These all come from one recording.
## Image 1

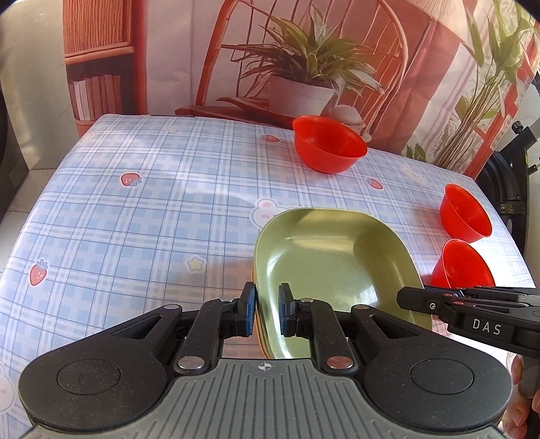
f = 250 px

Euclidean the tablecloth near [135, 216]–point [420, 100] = 60.9 centimetres
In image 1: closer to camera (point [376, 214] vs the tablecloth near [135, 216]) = The tablecloth near [135, 216]
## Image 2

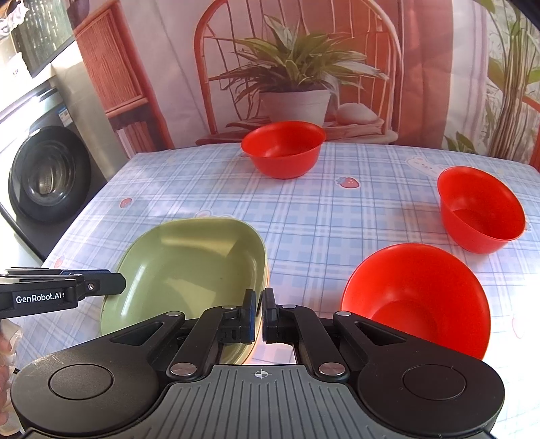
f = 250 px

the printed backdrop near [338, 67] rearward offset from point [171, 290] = 18.6 centimetres
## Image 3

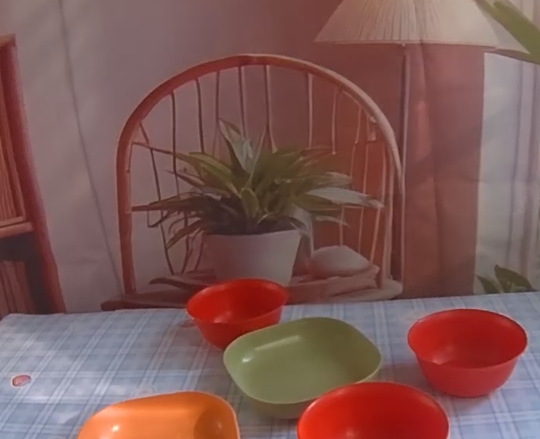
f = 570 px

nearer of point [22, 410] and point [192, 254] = Point [22, 410]
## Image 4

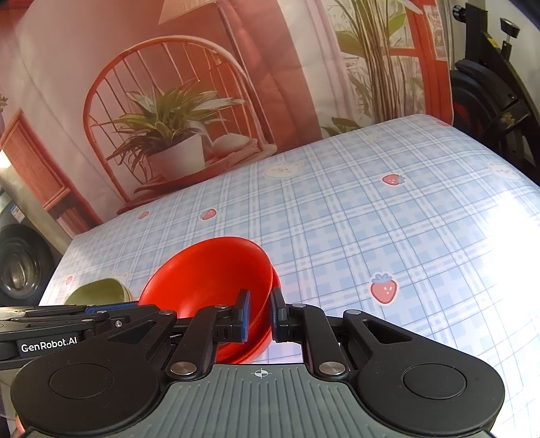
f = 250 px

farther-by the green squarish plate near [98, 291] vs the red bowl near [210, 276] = 9.2 centimetres
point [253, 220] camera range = 33.7 centimetres
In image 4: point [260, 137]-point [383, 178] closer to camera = Point [383, 178]
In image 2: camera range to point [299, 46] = 36.8 centimetres
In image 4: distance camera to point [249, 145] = 56.1 centimetres
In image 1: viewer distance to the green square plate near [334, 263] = 20.0 centimetres
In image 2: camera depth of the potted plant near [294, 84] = 42.9 centimetres
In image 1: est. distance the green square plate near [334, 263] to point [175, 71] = 42.9 centimetres
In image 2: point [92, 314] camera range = 24.6 centimetres
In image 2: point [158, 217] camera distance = 34.5 centimetres
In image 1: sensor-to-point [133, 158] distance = 28.9 centimetres
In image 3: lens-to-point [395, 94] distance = 76.2 centimetres
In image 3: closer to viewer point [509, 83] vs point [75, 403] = Point [75, 403]
